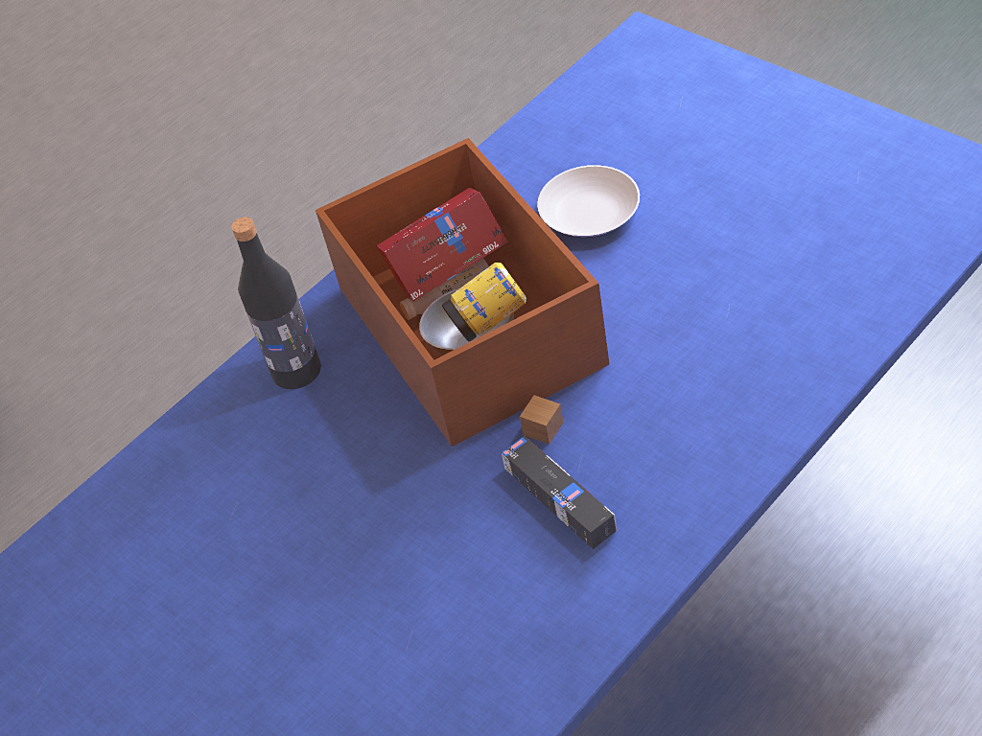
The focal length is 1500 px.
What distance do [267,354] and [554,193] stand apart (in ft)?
1.787

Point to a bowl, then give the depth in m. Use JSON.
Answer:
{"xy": [588, 200], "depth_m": 2.389}

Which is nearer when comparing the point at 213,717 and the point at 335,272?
the point at 213,717

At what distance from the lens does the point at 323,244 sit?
3343 mm

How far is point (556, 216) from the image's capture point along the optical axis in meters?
2.371

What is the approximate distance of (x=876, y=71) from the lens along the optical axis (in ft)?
11.340

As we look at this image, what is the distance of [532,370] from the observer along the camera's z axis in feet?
6.845

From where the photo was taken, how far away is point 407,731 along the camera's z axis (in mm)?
1825

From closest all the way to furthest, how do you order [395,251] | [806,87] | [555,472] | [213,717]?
1. [213,717]
2. [555,472]
3. [395,251]
4. [806,87]

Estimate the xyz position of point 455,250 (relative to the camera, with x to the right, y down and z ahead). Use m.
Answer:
(-0.053, -0.172, 2.200)

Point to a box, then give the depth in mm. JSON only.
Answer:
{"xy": [442, 243], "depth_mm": 2193}

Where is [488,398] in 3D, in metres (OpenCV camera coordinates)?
(-0.003, 0.042, 2.078)

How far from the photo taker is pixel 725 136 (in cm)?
244.8

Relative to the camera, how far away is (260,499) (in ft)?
6.869

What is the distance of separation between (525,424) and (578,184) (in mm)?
504

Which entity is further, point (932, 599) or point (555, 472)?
point (932, 599)

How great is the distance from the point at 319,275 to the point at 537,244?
1.189 m

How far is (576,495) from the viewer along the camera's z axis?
197.2 centimetres

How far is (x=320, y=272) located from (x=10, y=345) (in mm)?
696
